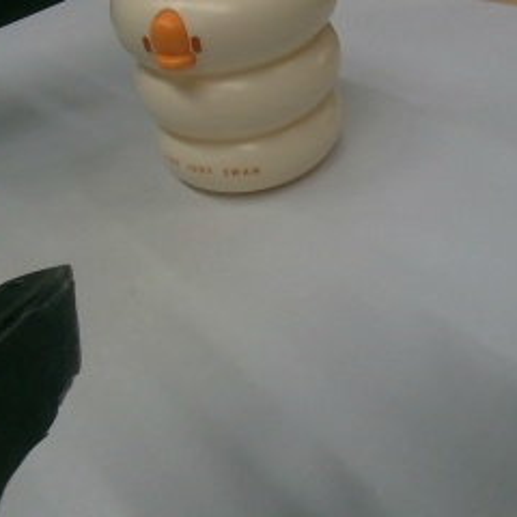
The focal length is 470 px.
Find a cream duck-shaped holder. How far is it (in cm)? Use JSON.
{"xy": [238, 59], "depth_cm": 18.4}
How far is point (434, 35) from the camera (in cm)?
33.1
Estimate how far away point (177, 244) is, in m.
0.228
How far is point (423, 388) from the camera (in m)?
0.160
